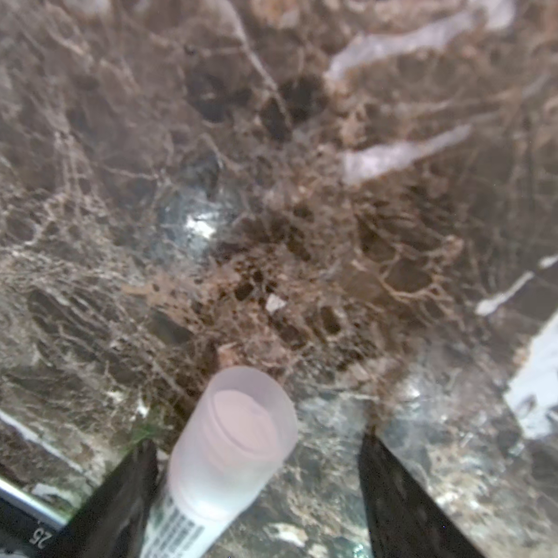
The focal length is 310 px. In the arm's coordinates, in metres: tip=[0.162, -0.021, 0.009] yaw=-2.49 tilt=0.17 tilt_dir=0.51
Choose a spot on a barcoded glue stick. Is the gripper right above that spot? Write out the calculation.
Barcoded glue stick: pixel (222, 463)
Spot straight below the gripper: (253, 458)
Error right in the picture: about -0.005 m
Error up in the picture: about 0.016 m
Picture right, in the arm's axes = (cos(yaw), sin(yaw)) = (cos(-2.49), sin(-2.49)) = (-0.795, -0.606)
Picture up, in the arm's axes = (-sin(yaw), cos(yaw)) = (0.606, -0.795)
Move = error right * picture right + error up * picture up = -0.005 * (-0.795, -0.606) + 0.016 * (0.606, -0.795) = (0.014, -0.010) m
Goal = tip + move = (0.162, -0.021) + (0.014, -0.010) = (0.176, -0.031) m
Distance to move = sqrt(0.014^2 + (-0.010)^2) = 0.017 m
Lined up (within 0.02 m)? 0.017 < 0.02, so yes
